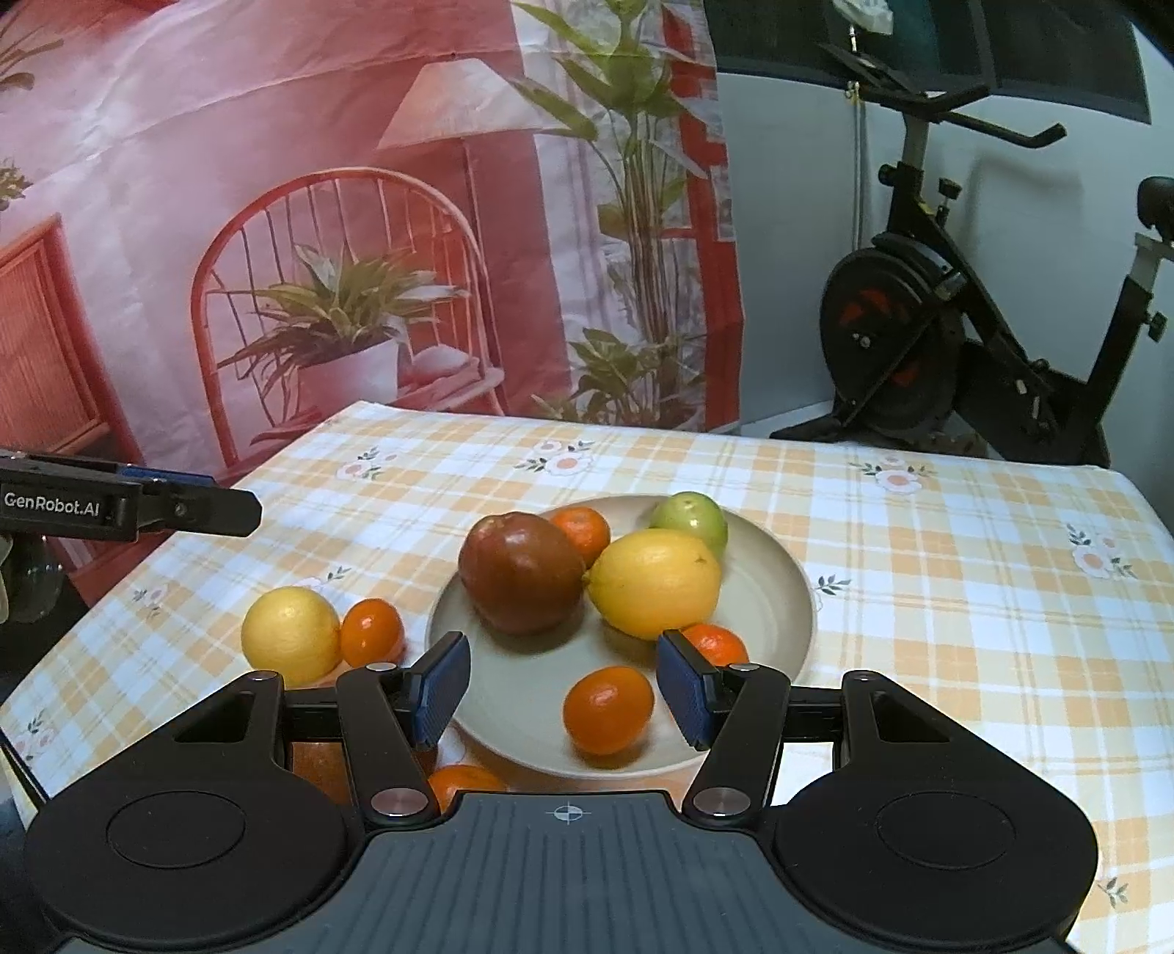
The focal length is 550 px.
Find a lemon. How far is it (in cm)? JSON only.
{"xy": [658, 581], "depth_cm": 24.2}
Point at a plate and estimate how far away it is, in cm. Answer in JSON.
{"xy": [511, 707], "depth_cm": 25.0}
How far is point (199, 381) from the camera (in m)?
0.574
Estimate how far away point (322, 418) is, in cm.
69.0
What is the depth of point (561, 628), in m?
0.288
